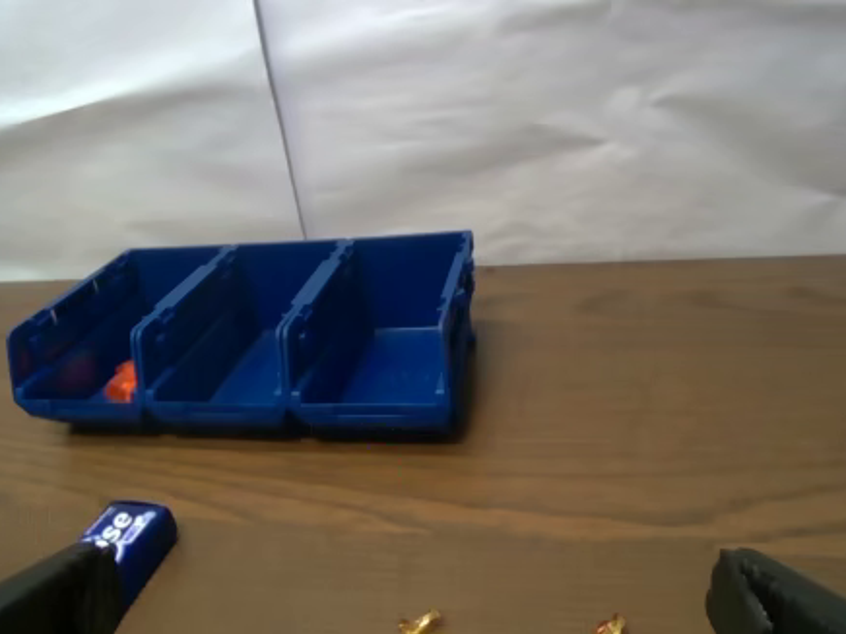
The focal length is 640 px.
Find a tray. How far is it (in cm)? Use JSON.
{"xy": [253, 338], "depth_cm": 52.3}
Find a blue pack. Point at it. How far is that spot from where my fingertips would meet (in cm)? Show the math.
Where the fingertips would meet: pixel (423, 549), depth ≈ 9.9 cm
Blue pack: pixel (130, 539), depth ≈ 31.8 cm
Ahead = object depth - fingertip depth = 31.8 - 9.9 = 21.9 cm
Right of the fingertips ≈ -14.6 cm
Down from the fingertips ≈ 6.3 cm
Total distance = sqrt(ahead^2 + right^2 + down^2) = sqrt(21.9^2 + (-14.6)^2 + 6.3^2) = 27.1 cm
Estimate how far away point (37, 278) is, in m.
0.741
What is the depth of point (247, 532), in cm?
34.8
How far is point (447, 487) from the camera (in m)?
0.360
